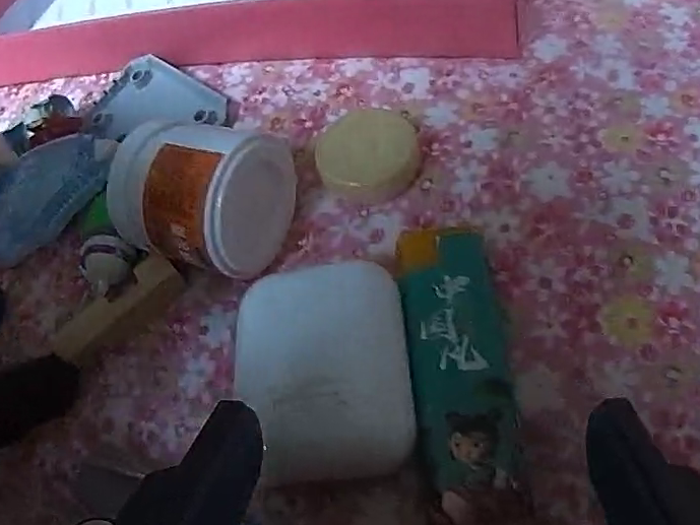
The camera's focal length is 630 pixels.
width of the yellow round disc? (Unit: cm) About 3 cm.
